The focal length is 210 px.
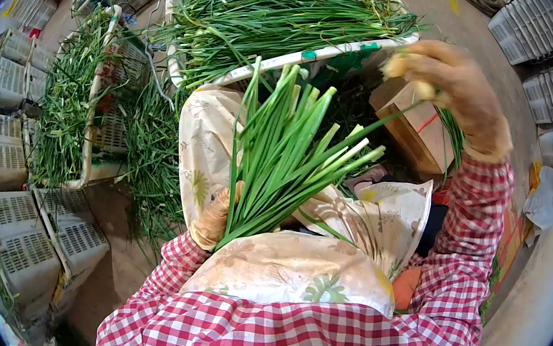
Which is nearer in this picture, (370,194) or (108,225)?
(370,194)

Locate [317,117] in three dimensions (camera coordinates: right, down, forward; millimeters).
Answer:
(47, -65, 239)

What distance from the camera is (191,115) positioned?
341 mm

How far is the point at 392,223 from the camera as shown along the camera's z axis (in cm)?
40.6

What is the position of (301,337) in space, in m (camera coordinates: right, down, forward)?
(0.018, 0.119, 0.119)

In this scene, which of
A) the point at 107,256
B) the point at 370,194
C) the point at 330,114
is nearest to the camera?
the point at 370,194

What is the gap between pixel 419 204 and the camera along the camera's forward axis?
1.370 ft

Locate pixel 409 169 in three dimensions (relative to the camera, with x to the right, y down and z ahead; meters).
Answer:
(0.566, -0.012, 0.774)

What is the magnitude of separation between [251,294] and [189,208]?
26.1 centimetres

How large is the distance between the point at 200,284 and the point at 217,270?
30 mm

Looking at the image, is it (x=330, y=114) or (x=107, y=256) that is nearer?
(x=330, y=114)

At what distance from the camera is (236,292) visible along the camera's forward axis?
192 mm

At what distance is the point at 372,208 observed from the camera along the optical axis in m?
0.475

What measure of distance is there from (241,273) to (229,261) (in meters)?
0.026

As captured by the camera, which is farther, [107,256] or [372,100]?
[107,256]

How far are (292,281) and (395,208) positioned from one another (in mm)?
350

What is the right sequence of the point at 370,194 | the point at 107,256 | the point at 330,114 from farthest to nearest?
the point at 107,256, the point at 330,114, the point at 370,194

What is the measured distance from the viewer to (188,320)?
139 mm

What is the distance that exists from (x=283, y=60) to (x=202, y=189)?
31.6 cm

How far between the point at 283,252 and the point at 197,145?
0.236 metres

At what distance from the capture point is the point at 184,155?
36.6cm

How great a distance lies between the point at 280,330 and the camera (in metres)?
0.134

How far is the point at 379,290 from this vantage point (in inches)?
8.20
